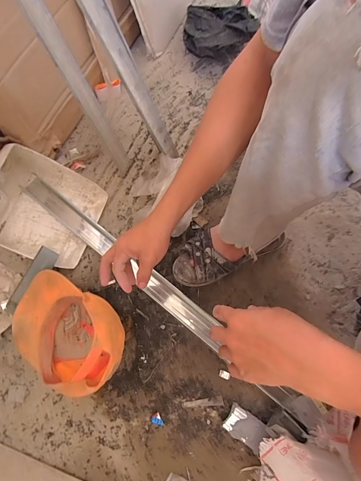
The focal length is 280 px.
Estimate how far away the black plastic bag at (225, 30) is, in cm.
75.5
